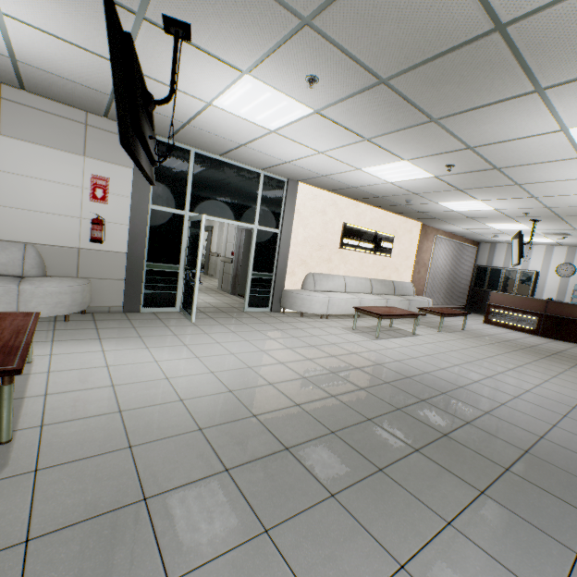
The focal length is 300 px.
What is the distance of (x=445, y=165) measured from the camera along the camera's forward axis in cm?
487

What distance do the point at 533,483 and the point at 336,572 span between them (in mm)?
1861

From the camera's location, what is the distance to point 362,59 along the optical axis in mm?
2652

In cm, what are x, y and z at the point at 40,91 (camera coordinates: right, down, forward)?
(-353, -281, 423)

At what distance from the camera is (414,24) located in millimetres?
2199

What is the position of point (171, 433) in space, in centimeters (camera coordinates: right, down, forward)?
(-90, 111, 228)

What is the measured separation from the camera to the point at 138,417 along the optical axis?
2.42m

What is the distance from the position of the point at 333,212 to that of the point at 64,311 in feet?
21.0

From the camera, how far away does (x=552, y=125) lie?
3.27 m

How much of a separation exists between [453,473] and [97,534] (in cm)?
234

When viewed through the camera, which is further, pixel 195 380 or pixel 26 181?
pixel 26 181

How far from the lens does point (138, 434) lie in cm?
222

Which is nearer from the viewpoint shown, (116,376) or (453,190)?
(116,376)

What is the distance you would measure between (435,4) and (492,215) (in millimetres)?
7576

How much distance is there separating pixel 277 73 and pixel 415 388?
3.98 m

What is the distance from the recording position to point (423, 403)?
3.40 meters

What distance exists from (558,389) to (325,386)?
387cm

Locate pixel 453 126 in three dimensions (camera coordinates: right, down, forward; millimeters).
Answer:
(2010, -1975, 3589)

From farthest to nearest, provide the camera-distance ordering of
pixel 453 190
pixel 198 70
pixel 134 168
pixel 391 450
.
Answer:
pixel 453 190
pixel 134 168
pixel 198 70
pixel 391 450

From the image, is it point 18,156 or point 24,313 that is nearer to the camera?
point 24,313

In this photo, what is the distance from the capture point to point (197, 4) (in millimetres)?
2298

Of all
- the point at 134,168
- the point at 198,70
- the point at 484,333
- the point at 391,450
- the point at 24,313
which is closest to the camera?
the point at 391,450

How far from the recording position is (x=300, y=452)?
226 cm
